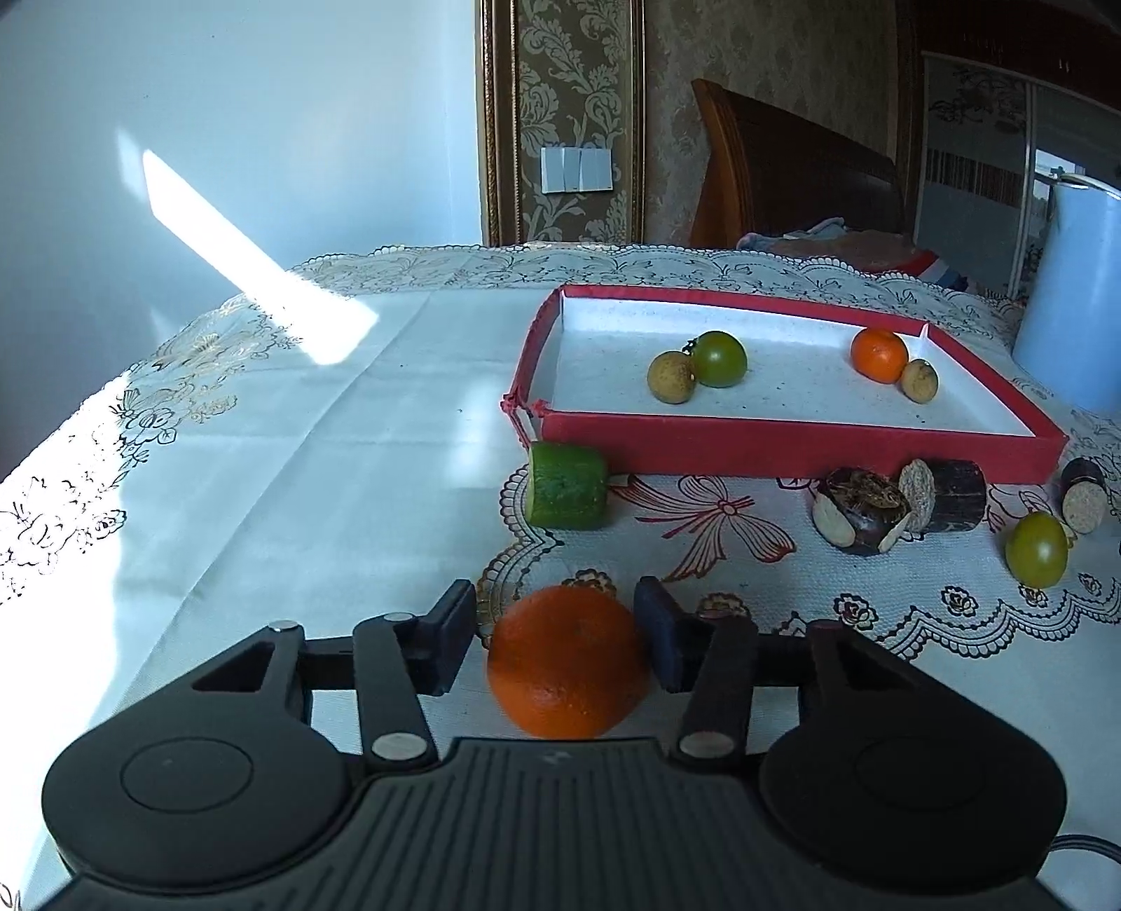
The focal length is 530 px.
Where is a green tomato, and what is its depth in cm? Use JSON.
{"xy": [718, 355], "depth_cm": 29.0}
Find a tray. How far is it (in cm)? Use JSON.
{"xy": [761, 438], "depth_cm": 21.0}
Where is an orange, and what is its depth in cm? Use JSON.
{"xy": [566, 659], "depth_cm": 11.4}
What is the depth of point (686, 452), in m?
0.219
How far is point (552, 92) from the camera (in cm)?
78.3
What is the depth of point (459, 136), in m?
0.754
